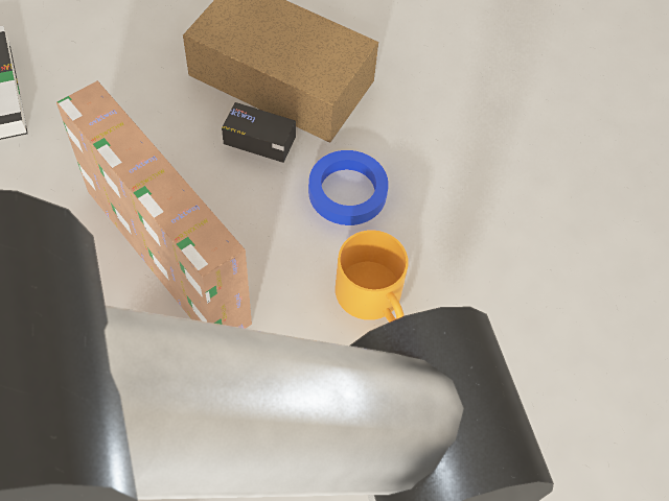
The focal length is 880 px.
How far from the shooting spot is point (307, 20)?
4.189ft

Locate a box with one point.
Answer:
(157, 210)

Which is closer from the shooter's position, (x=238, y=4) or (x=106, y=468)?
(x=106, y=468)

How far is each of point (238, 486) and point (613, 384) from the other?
0.83m

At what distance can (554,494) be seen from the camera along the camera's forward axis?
1.03 meters

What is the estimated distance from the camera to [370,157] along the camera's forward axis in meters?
1.24

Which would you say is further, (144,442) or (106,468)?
(144,442)

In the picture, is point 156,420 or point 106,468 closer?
point 106,468

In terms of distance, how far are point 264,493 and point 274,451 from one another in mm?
33

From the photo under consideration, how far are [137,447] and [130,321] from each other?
1.86 inches

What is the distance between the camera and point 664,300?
117.1cm

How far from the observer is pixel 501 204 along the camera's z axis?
4.056ft

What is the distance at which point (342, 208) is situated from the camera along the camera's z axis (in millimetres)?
1193

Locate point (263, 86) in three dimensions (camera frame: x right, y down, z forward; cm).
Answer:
(-9.9, -23.1, 124.8)

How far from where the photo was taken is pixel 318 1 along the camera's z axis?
1.42 metres

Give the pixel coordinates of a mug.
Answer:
(371, 270)

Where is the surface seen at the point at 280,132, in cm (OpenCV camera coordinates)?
(-7.5, -16.5, 123.3)

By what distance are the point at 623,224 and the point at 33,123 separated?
0.84 m

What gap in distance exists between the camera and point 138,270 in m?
1.16
